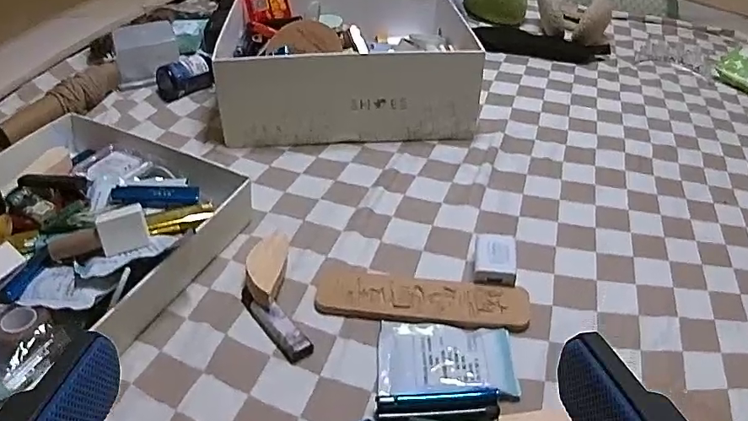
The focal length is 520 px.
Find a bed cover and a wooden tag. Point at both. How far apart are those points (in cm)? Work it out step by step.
Bed cover: pixel (741, 247), depth ~ 42.3 cm
Wooden tag: pixel (352, 293), depth ~ 40.5 cm
Gap in the image plane ~ 40.8 cm
Depth gap = 42.3 - 40.5 = 1.8 cm
Distance = sqrt(gap in the image plane**2 + depth gap**2) = sqrt(40.8**2 + 1.8**2) = 40.8 cm
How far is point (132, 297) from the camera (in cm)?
34.6
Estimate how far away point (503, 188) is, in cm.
52.5
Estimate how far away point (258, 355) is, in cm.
36.3
